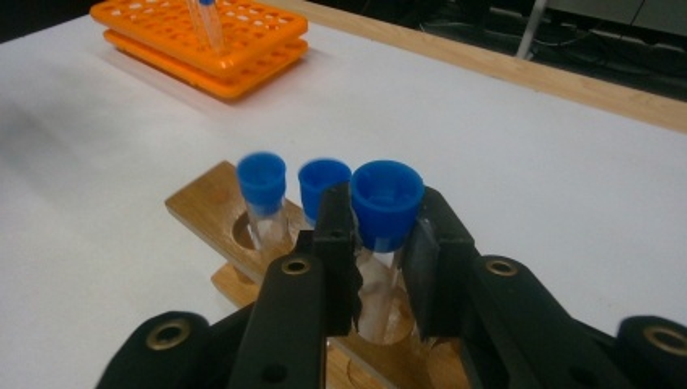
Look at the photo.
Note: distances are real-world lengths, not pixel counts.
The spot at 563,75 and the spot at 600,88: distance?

approx. 4.1 cm

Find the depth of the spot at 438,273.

approx. 7.4 cm

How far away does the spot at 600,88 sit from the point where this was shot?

approx. 39.2 cm

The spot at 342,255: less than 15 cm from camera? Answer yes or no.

yes

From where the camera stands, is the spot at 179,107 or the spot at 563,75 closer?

the spot at 179,107

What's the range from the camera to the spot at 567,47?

approx. 168.1 cm

